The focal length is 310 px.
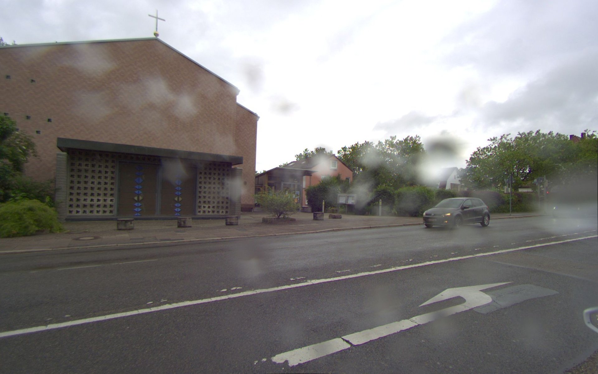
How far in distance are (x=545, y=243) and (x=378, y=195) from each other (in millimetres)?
15450

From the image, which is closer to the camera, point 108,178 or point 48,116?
point 108,178

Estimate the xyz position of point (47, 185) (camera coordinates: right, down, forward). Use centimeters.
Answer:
(-1238, -18, 1496)

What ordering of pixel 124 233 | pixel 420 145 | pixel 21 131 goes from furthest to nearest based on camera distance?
pixel 420 145, pixel 21 131, pixel 124 233

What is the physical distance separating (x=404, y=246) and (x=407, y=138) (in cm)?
6338

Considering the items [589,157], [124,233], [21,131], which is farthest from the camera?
[589,157]

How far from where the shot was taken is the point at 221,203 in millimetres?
20625

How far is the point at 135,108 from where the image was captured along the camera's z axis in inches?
830

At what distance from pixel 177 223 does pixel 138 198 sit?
20.8ft

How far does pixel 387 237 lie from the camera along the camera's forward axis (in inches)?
399

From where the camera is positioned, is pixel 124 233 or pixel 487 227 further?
pixel 487 227

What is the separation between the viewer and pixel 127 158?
1760cm

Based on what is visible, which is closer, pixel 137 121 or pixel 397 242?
pixel 397 242

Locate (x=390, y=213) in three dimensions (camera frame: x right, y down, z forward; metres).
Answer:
(6.17, 1.64, 21.20)

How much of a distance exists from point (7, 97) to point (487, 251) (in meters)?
24.5

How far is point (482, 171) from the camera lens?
5072 centimetres

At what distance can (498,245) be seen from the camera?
8.34 m

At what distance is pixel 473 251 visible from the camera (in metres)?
7.51

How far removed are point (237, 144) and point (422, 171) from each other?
29.8 m

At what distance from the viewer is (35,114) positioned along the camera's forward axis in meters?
18.2

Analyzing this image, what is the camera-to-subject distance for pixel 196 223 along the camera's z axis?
1437cm

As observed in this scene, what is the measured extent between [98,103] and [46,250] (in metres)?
15.1

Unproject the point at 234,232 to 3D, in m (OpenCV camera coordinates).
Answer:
(-2.61, 1.61, 11.99)
